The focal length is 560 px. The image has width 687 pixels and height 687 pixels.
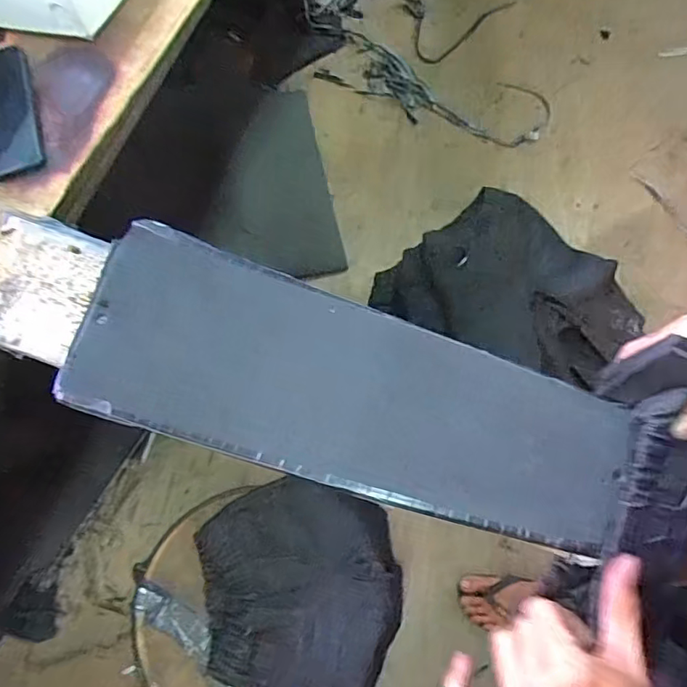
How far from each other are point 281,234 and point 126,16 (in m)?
0.779

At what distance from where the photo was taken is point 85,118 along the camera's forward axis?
579mm

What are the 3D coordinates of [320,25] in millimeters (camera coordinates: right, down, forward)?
(-65, -907, 1605)

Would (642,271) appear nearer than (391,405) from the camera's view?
No

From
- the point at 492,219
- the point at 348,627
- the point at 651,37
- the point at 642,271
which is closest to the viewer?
the point at 348,627

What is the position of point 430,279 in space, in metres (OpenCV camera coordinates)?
(0.173, -0.127, 1.123)

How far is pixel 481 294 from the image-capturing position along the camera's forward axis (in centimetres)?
114.2

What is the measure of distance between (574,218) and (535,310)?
43.6cm

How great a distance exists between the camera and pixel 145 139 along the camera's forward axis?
52.48 inches

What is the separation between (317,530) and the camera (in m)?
0.836

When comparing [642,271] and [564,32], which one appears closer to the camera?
[642,271]

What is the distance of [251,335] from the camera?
0.460m

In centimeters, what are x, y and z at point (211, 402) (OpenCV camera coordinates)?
(-10.3, 4.6, 44.3)

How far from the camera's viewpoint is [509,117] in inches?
60.80

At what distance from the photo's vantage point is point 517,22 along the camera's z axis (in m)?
1.635

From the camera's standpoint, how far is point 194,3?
0.621 meters

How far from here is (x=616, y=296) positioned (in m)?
1.217

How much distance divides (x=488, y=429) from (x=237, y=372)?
0.200 metres

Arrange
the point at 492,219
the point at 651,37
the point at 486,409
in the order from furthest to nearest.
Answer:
1. the point at 651,37
2. the point at 492,219
3. the point at 486,409

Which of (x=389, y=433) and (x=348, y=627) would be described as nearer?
(x=389, y=433)

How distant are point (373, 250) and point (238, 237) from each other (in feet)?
1.120

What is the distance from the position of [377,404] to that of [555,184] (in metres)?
1.264

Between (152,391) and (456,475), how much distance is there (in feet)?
0.798
